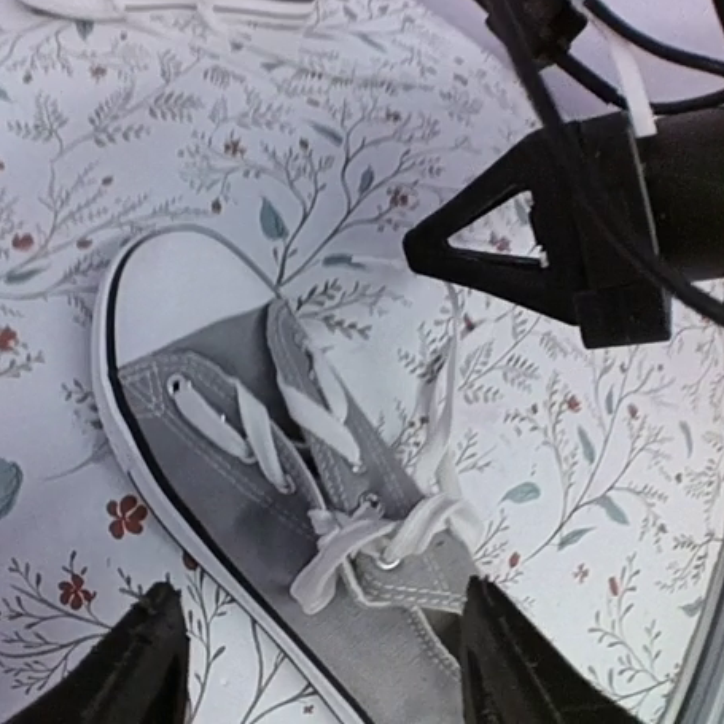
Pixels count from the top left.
1. gap between jaw tips and the shoe at pixel (x=237, y=430), in millimeters? Format: JSON
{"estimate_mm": 91}
